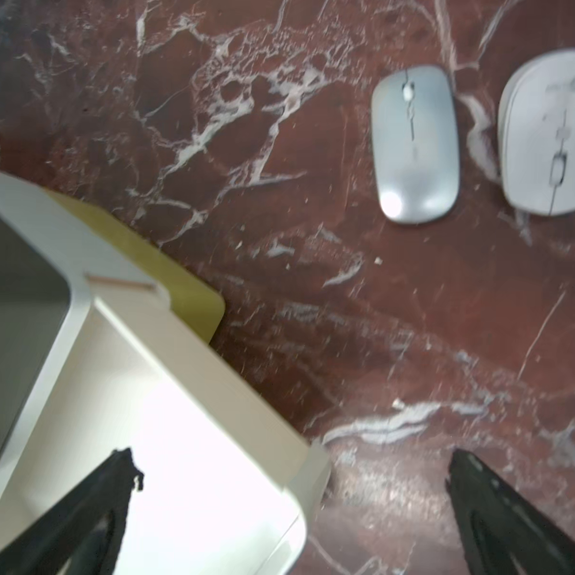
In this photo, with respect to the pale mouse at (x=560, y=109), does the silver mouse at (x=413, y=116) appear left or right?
left
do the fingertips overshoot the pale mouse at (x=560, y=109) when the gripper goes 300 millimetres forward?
yes
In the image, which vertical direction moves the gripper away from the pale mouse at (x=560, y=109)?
down
